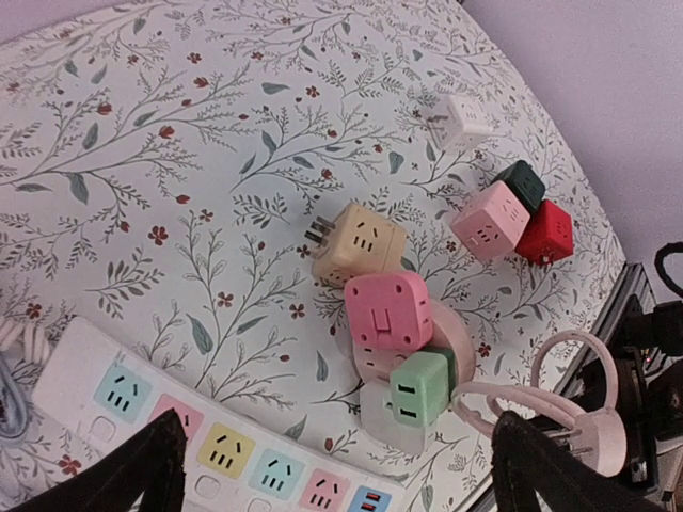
straight-line distance the spot at pixel column 512, row 289 to the spot at pixel column 236, row 230 (mm):
330
d(the spot at pixel column 523, row 482, the spot at pixel column 297, row 47) (mm):
470
measured depth of the spot at pixel column 313, row 486 (mm):
237
the spot at pixel column 297, row 47 z distance from camera (mm):
407
